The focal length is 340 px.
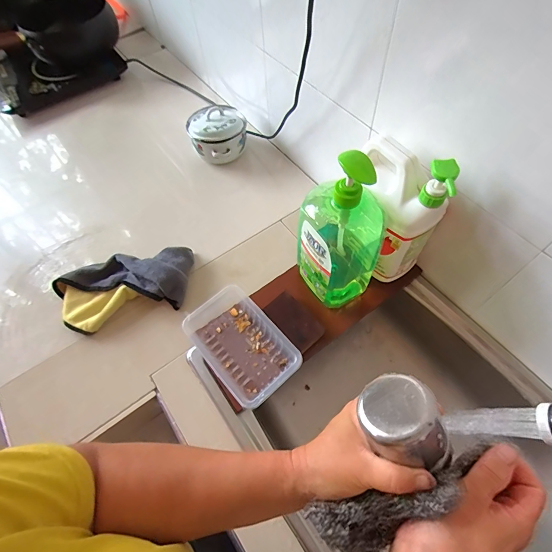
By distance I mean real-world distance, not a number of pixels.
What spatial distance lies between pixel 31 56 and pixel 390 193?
1.181m

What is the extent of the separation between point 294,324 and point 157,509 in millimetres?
344

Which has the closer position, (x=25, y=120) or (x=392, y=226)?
(x=392, y=226)

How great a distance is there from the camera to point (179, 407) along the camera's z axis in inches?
23.85

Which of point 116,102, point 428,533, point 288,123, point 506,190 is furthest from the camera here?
point 116,102

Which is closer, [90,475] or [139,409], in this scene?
[90,475]

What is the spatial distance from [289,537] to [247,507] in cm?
25.5

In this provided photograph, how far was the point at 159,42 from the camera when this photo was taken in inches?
40.29

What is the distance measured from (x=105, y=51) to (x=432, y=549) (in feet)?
3.922

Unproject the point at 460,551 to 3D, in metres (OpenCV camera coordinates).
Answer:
(0.121, 0.181, 0.227)

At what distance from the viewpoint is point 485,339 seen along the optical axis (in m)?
0.598

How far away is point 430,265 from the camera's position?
63.8 cm

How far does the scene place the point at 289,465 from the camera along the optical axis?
0.285 m

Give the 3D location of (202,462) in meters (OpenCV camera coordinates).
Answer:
(-0.063, 0.160, 0.296)

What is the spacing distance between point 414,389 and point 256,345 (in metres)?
0.366

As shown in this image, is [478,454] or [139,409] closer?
[478,454]

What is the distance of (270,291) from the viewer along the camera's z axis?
65.1 centimetres

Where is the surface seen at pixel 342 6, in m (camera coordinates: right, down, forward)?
(0.090, -0.362, 0.463)

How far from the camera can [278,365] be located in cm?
57.6

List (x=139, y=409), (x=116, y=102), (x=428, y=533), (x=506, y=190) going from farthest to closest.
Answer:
(x=116, y=102) > (x=139, y=409) > (x=506, y=190) > (x=428, y=533)

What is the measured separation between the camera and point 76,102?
1.035m

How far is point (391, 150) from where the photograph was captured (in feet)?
1.511

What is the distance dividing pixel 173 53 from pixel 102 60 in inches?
7.63
